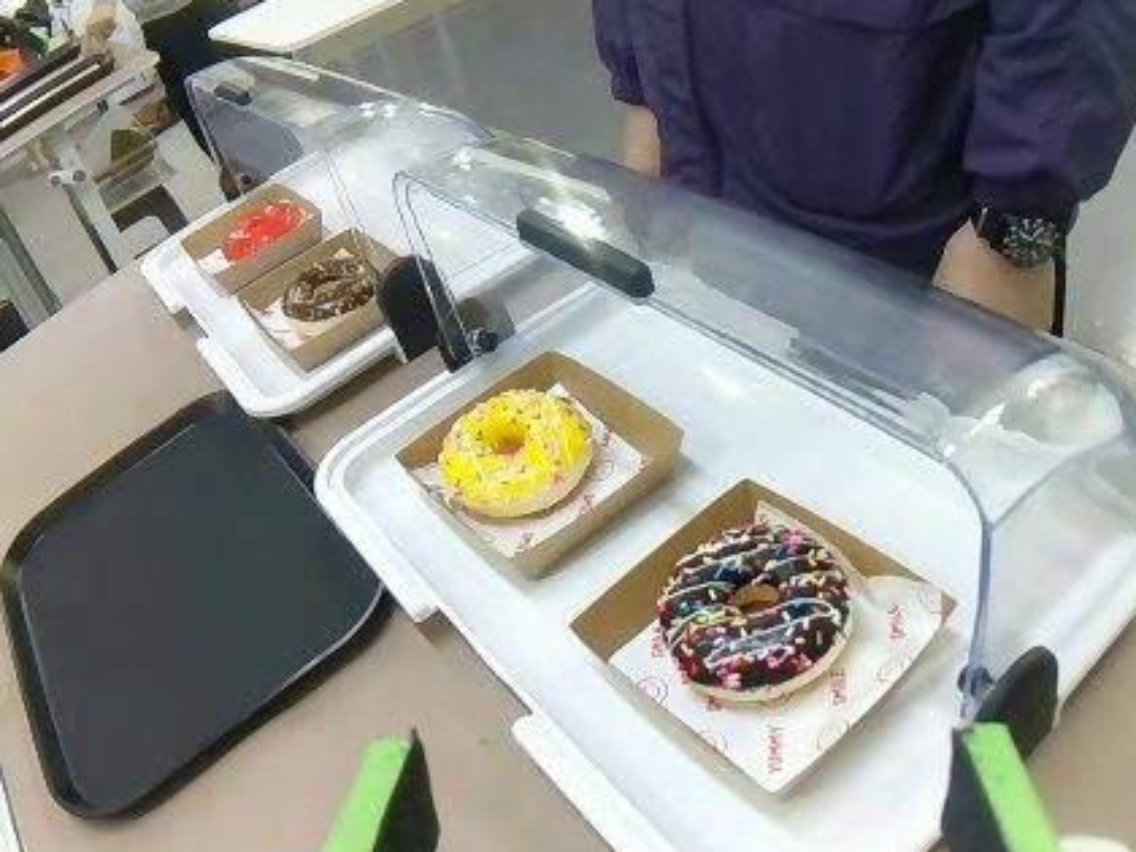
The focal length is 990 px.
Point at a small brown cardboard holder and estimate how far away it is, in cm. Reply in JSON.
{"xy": [531, 545], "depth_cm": 53.2}
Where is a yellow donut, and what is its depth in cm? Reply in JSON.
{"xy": [515, 458], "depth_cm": 56.4}
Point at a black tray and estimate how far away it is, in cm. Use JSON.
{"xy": [182, 590], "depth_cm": 62.2}
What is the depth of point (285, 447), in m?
0.693
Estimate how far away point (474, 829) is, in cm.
46.4
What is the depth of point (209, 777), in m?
0.511
